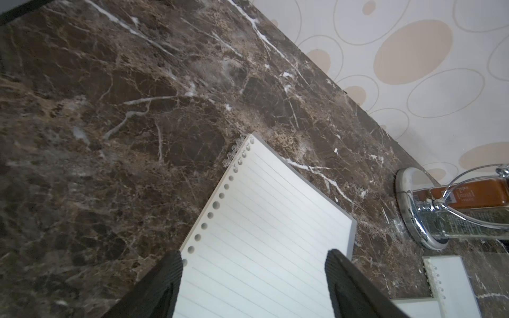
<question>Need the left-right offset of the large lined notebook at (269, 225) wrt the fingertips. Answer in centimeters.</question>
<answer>1.8 right</answer>
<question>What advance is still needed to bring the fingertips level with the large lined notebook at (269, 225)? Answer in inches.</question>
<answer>3.0</answer>
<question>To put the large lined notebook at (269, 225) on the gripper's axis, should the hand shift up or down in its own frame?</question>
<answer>down</answer>
